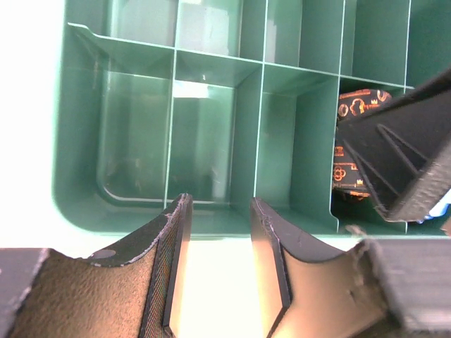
What's the approach distance from the fingertips to the green tray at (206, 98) in cm? ~12.6 cm.
How far left or right of the fingertips is the green tray in cm? Left 1.4 cm.
